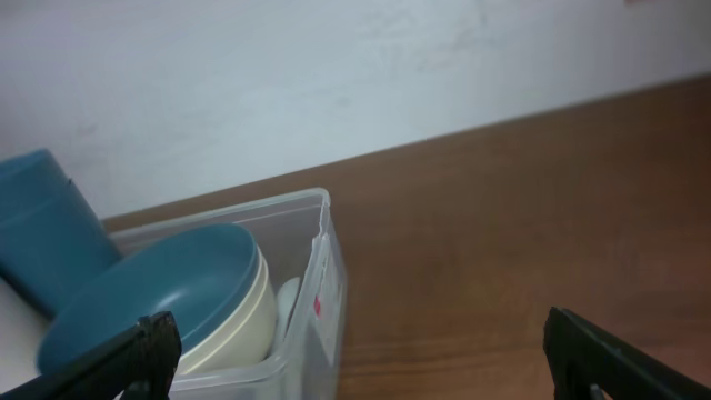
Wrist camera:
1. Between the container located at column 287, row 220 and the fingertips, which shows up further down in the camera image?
the fingertips
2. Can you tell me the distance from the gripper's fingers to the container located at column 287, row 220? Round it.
around 25 cm
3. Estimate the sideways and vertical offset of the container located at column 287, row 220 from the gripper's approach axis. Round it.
left 6 cm / down 9 cm
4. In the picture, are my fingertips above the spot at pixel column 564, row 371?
yes
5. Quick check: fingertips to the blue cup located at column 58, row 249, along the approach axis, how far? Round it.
around 18 cm
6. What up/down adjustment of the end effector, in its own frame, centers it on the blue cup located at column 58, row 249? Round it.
down 9 cm
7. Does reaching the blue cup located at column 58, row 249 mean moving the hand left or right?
left
